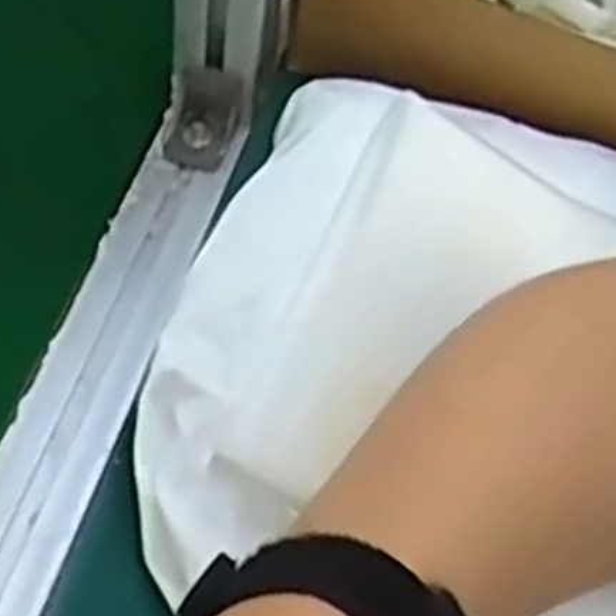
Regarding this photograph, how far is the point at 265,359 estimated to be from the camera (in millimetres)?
417

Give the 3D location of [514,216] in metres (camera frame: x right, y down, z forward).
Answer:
(0.081, -0.036, 0.456)

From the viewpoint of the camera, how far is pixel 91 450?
0.44 meters

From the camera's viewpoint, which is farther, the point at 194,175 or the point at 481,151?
the point at 194,175

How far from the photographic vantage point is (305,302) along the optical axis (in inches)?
16.71

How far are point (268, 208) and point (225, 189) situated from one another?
0.09 meters

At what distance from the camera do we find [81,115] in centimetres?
85.1

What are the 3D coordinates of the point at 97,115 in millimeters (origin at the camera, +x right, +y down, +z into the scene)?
(-160, -146, 847)

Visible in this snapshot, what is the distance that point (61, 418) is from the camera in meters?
0.45

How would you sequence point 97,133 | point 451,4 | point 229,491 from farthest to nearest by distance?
1. point 97,133
2. point 451,4
3. point 229,491

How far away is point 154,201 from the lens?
51.5 cm

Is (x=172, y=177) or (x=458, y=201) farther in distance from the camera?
(x=172, y=177)

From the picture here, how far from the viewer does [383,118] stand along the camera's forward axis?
451 millimetres

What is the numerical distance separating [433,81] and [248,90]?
8.6cm

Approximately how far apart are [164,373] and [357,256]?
8.5 cm

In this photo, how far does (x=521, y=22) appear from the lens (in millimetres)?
473

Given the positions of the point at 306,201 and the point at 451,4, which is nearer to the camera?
the point at 306,201

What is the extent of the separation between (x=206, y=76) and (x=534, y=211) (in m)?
0.16

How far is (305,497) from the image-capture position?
0.40m

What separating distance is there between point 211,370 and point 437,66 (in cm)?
19.3

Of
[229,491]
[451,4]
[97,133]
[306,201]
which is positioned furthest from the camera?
[97,133]

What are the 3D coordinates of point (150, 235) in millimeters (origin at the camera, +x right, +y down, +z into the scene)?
(-71, -32, 508)

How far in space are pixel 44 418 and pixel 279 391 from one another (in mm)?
100
